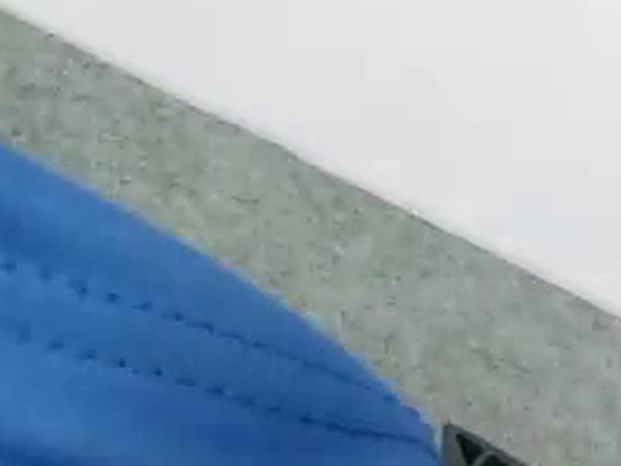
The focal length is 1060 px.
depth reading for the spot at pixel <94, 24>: 0.520 metres.
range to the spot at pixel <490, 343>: 0.539 metres.
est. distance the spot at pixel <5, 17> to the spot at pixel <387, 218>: 0.203 metres.
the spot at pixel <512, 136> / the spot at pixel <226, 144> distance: 0.141 metres.
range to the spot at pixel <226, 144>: 0.534 metres.
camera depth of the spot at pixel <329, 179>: 0.551 metres.
